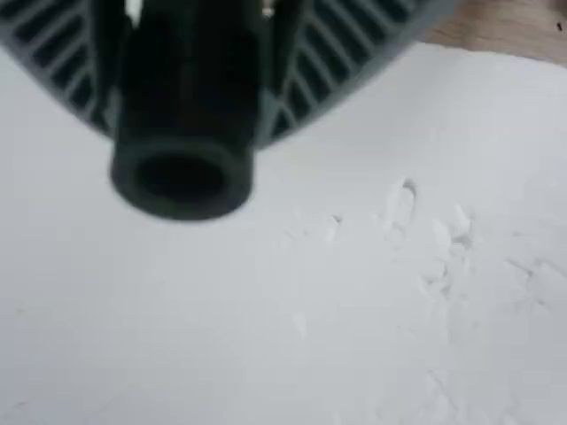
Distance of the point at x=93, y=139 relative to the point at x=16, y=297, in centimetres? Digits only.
9.3
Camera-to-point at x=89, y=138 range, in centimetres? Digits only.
21.3
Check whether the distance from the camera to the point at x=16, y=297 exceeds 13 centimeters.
yes
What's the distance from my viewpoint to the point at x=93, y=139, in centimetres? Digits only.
21.3
